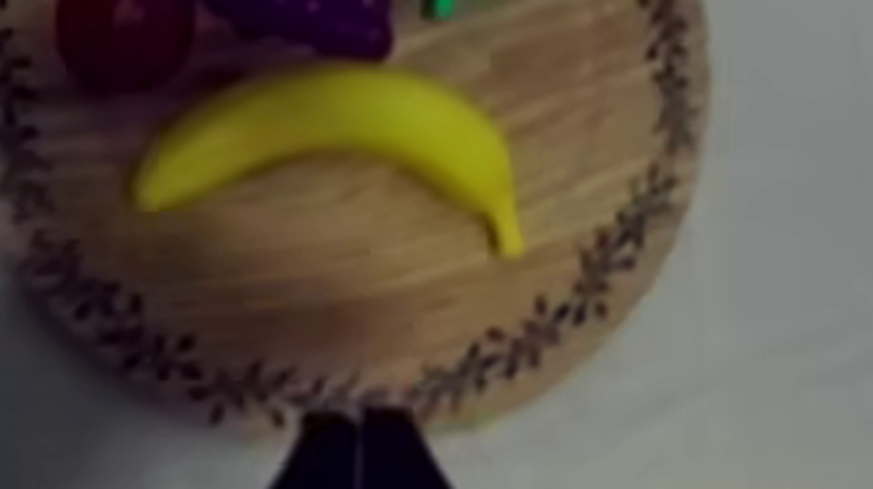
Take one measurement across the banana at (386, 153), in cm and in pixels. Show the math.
Physical span ≈ 12.3 cm
Edge pixels: (169, 127), (507, 169)
Apparent span = √((507 - 169)² + (169 - 127)²) = 341 px
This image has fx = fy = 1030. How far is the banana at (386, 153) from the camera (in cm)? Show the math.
Distance from the camera = focal length × physical span / apparent span = 1030 × 12.3 / 341 = 37.2 cm
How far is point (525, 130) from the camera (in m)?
0.409
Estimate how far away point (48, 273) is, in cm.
33.9
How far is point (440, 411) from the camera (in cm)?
38.2
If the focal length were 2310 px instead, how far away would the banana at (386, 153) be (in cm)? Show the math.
Distance from the camera = focal length × physical span / apparent span = 2310 × 12.3 / 341 = 83.3 cm
